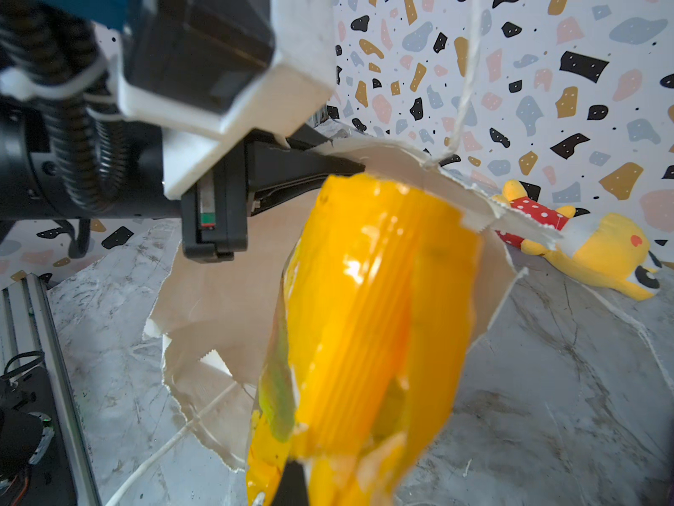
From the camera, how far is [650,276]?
359mm

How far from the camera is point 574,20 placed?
0.386 metres

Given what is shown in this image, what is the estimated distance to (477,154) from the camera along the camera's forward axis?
0.574 m

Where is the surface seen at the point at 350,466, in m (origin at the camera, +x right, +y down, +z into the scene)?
(0.003, 0.043, 0.061)

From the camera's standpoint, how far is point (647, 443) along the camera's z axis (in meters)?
0.311

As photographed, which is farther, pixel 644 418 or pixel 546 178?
pixel 546 178

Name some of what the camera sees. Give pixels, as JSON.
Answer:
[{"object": "orange-yellow packet", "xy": [368, 315]}]

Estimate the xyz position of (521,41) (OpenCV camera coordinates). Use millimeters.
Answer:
(270, -292, 432)

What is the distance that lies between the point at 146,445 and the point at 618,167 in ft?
2.384

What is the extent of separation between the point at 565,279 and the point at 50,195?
0.558m

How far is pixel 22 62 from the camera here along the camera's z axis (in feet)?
0.201

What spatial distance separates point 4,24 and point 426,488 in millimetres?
392

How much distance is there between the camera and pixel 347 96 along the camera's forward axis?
714mm

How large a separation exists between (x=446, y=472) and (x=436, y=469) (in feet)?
0.034

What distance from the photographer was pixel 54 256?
19.87 inches

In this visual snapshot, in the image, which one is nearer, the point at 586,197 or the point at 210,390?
the point at 210,390

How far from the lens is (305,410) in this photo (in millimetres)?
62

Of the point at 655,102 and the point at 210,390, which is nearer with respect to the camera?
the point at 210,390
